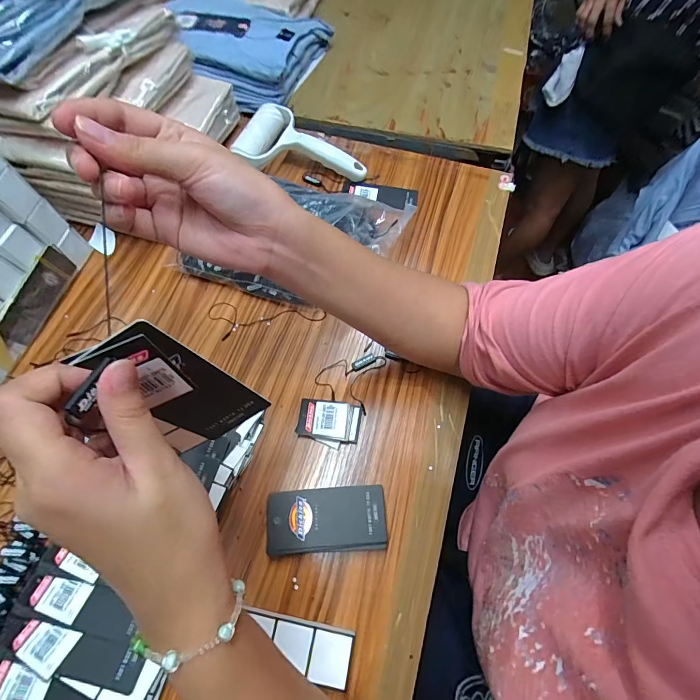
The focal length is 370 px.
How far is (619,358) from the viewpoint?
21.8 cm

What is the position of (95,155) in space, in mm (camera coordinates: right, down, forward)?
(-122, -94, 178)

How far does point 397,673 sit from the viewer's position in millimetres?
301

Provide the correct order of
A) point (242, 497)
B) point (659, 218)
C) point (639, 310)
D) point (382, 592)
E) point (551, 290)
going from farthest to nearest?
point (659, 218), point (242, 497), point (382, 592), point (551, 290), point (639, 310)

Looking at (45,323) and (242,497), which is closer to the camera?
(242,497)

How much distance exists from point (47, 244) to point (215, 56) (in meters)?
0.367

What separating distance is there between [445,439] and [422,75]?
1.959 feet

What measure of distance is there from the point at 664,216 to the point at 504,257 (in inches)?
20.82

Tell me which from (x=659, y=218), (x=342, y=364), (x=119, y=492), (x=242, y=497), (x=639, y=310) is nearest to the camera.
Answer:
(x=119, y=492)

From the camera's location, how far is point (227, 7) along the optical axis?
0.609 meters

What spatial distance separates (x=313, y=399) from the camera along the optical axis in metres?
0.392

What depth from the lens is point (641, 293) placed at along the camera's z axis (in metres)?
0.209

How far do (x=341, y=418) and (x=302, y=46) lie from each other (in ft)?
1.983

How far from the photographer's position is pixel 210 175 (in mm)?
194

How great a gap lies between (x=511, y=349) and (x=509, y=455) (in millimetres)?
92

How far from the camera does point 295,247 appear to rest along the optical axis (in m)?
0.230

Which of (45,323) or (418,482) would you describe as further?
(45,323)

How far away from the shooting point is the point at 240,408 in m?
0.238

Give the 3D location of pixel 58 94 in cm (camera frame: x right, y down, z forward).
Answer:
(-30.4, -26.7, 38.7)

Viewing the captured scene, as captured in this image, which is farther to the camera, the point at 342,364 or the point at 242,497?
the point at 342,364

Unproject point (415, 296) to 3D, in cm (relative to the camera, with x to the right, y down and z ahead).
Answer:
(5.5, -4.4, 30.4)

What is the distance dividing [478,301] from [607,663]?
0.819 ft

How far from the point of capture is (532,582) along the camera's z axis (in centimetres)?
26.4
